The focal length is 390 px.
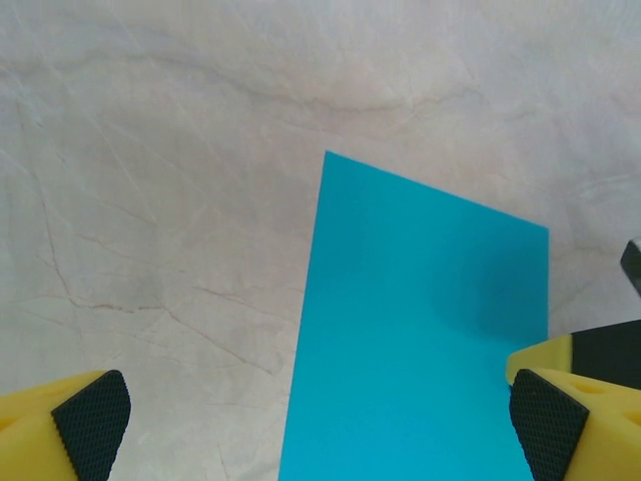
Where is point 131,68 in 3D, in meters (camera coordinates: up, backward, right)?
(0.081, -0.182, -0.086)

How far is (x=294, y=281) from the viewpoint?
0.201 metres

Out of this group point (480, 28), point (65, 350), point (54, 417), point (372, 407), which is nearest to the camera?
point (54, 417)

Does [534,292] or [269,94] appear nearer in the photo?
[269,94]

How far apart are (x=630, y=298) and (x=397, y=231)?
242 millimetres

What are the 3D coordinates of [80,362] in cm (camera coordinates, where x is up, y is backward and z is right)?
(-4.8, -15.7, -9.4)

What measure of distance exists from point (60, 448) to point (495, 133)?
0.300 meters

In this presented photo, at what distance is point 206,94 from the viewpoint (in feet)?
0.642

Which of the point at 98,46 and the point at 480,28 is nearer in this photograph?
the point at 98,46

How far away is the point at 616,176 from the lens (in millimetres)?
345

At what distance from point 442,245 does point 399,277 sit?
40 mm

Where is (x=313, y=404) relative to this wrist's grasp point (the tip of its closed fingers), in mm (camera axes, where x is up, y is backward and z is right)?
(-46, -103, -1)

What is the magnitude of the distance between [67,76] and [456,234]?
22.6 centimetres

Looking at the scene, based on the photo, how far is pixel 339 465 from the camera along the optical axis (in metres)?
0.197

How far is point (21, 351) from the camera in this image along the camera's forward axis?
149 millimetres

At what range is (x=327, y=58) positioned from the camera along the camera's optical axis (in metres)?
0.230

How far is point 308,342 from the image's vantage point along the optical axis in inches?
7.86

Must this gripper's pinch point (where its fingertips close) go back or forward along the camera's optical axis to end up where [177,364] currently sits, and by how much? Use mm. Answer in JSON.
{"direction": "forward", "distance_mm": 79}

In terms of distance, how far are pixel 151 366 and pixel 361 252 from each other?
11.9 centimetres

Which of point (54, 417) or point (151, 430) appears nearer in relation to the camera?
point (54, 417)

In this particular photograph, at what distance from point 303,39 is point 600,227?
282mm

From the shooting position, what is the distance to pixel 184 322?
176 millimetres

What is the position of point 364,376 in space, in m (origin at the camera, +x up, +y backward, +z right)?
(-0.072, -0.210, 0.026)

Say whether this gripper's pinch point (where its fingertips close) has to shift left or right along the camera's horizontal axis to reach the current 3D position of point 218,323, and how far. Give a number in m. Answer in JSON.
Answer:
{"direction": "left", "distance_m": 0.045}

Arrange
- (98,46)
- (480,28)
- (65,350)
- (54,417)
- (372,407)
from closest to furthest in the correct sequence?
1. (54,417)
2. (65,350)
3. (98,46)
4. (372,407)
5. (480,28)

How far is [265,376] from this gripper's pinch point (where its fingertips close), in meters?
0.102

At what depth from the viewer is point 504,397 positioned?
25.1 cm
